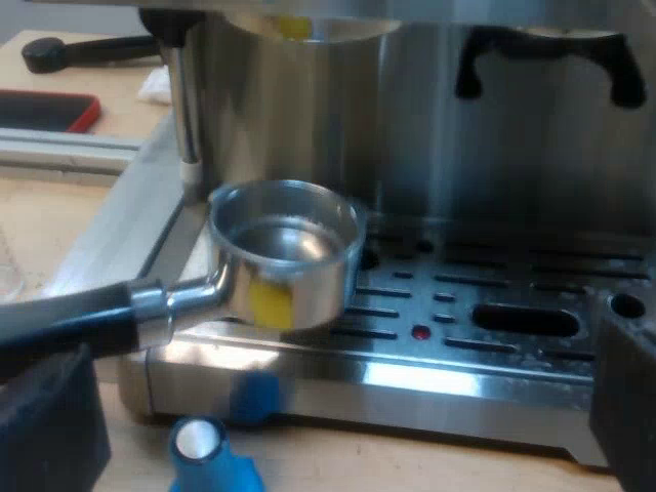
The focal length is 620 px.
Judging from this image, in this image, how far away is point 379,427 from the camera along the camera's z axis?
35.5 centimetres

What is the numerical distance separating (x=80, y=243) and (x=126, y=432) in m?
0.12

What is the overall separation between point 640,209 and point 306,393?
22.2 centimetres

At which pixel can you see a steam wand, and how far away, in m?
(186, 113), 0.365 m

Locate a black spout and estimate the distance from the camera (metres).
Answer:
(543, 56), 0.324 metres

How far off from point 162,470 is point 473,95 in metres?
0.26

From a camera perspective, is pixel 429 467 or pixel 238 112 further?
pixel 238 112

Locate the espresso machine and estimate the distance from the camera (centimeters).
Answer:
(472, 154), 37.0 centimeters

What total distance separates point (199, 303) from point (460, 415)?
151 mm

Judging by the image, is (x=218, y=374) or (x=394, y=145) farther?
(x=394, y=145)

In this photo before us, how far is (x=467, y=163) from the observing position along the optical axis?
375 mm

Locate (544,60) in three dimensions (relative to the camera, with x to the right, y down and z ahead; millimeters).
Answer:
(109, -103, 331)

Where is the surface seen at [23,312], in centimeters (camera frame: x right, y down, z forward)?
(-11.1, 2.0, 22.3)

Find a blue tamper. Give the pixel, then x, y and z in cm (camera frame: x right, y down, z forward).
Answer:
(210, 456), at (-5.3, 8.5, 26.6)

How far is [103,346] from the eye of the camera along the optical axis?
0.23 meters

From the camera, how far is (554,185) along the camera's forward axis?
0.37m

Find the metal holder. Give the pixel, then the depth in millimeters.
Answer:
[287, 251], 267 millimeters

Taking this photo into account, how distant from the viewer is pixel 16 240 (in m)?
0.48

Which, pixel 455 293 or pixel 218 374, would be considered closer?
pixel 218 374

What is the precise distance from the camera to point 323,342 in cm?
32.8

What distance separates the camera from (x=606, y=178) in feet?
1.19

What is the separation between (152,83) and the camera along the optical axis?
0.61 meters
